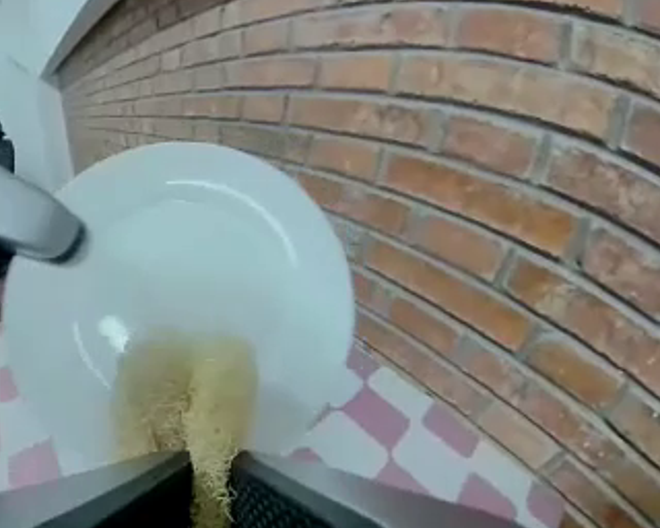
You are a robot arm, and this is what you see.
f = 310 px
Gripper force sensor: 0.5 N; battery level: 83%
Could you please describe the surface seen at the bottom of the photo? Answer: A pink and white checked surface
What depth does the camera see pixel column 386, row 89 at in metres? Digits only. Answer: 0.392
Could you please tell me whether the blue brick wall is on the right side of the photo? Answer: There is a brick wall on the right, but its bricks are reddish-orange rather than blue.
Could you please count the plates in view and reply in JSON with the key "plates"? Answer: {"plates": 1}
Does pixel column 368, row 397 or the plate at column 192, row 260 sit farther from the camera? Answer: pixel column 368, row 397
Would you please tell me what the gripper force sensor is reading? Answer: The gripper force sensor is reading 0.5 N.
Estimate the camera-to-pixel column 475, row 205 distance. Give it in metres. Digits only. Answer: 0.369
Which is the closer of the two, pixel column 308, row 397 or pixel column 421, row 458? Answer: pixel column 308, row 397
